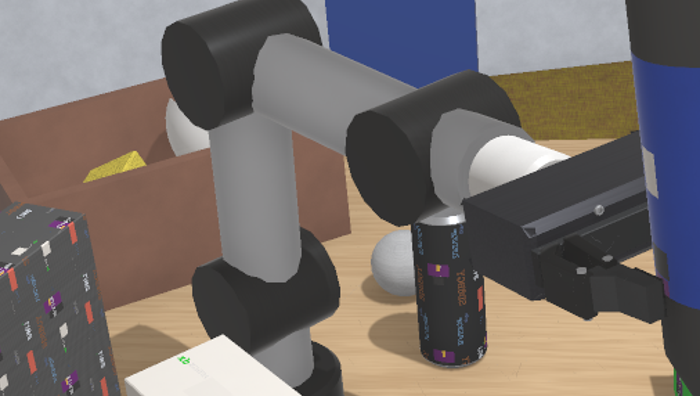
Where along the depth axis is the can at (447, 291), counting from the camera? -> 101.0 centimeters
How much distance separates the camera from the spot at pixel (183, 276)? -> 118.9 centimeters
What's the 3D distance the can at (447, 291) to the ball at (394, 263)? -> 11.1 centimeters
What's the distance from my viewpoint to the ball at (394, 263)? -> 111.4 centimeters
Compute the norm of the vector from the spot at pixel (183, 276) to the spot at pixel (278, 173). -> 31.9 centimeters
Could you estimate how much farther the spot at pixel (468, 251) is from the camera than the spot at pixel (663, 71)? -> 45.6 centimeters
